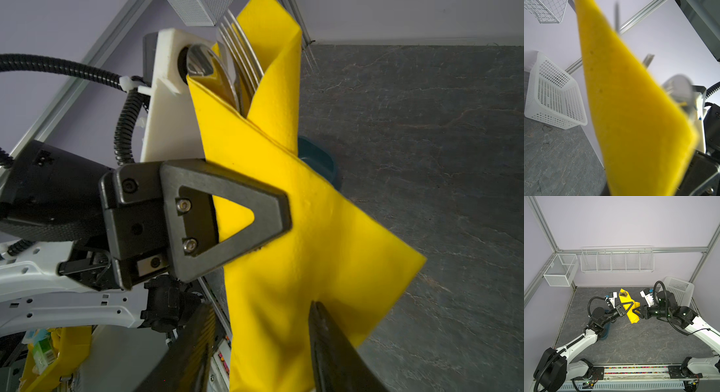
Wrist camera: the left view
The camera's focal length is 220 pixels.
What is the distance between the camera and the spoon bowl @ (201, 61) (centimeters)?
11 cm
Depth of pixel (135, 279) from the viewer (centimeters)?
13 cm
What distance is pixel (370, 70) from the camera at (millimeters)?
530 mm
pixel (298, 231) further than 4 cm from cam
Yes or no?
Yes
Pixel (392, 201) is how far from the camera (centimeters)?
39 cm
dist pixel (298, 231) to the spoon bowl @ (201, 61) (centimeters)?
10 cm
